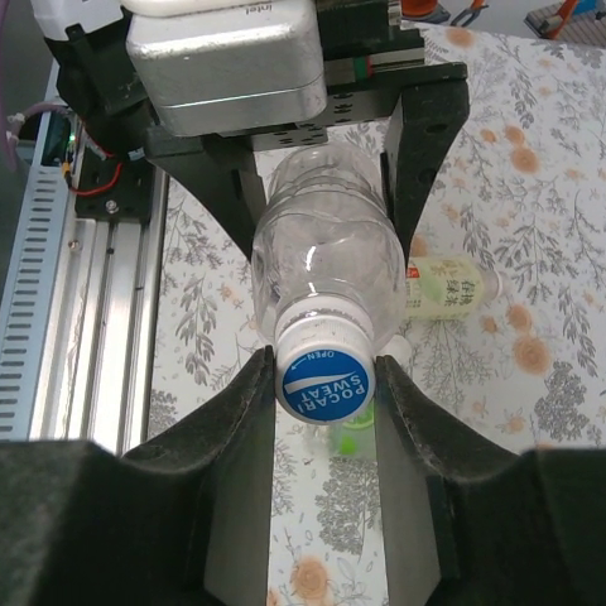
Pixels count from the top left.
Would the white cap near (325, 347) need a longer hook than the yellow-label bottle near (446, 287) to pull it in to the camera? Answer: No.
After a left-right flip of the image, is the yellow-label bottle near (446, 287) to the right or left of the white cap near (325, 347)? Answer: Left.
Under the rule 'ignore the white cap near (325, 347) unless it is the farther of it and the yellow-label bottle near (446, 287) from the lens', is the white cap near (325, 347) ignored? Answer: Yes.
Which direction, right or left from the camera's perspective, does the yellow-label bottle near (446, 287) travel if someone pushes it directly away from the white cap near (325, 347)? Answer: Right.
